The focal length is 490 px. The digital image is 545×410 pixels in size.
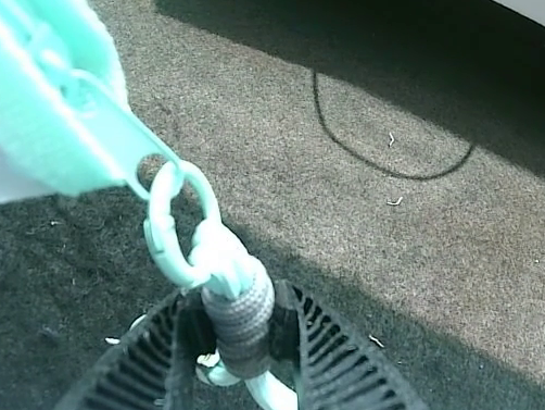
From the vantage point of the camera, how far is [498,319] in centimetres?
18.3

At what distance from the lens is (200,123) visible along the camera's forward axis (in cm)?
18.9

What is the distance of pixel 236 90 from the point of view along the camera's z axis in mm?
198

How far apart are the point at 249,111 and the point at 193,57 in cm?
3.2

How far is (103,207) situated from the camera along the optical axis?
0.172 m

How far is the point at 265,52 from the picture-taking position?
209 mm

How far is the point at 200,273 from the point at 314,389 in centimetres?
3.6

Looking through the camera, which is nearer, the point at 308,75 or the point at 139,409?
the point at 139,409

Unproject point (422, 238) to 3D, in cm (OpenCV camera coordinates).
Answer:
(5.7, 1.3, 18.9)

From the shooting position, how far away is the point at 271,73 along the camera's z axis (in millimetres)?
203

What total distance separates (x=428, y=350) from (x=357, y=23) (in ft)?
0.467

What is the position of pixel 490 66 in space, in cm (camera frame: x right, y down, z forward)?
(9.9, -6.3, 22.9)

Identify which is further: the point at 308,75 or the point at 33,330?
the point at 308,75

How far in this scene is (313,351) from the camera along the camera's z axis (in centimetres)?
10.2

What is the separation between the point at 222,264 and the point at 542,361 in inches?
5.36

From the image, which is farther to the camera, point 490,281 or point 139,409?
point 490,281

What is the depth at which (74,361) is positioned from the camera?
15.1 centimetres
